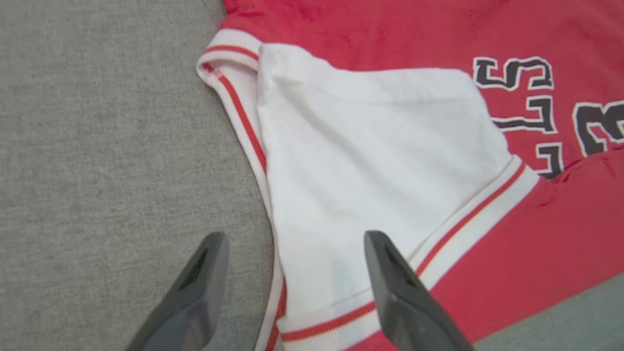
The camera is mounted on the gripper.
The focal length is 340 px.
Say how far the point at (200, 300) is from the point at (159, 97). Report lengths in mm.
roughly 112 mm

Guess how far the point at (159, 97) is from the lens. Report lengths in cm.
roughly 15.9 cm

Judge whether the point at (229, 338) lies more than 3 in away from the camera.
yep

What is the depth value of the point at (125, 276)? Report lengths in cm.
roughly 13.2 cm

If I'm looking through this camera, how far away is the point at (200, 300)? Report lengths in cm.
roughly 7.8 cm

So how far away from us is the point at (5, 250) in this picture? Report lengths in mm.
roughly 122 mm

